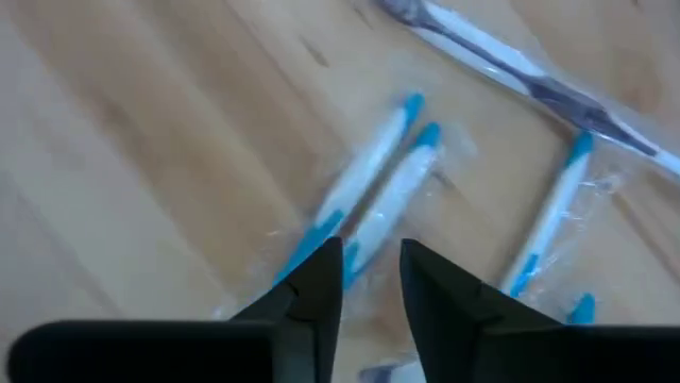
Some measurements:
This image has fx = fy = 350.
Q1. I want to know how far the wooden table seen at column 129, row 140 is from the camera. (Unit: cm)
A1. About 14.9 centimetres.

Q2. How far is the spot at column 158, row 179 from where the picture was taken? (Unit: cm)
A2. Roughly 14.9 centimetres.

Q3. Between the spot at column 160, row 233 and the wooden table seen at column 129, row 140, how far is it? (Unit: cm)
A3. Straight line: 4.3 centimetres.

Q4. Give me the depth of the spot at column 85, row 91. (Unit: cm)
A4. Around 14.9 centimetres.

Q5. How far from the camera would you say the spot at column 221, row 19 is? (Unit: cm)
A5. It's about 14.9 centimetres away.

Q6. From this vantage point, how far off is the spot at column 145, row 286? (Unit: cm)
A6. I'd estimate 14.9 centimetres.

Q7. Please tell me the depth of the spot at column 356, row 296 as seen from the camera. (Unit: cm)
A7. That's 15.0 centimetres.

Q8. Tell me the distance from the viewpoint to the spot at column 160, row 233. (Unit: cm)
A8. About 14.9 centimetres.

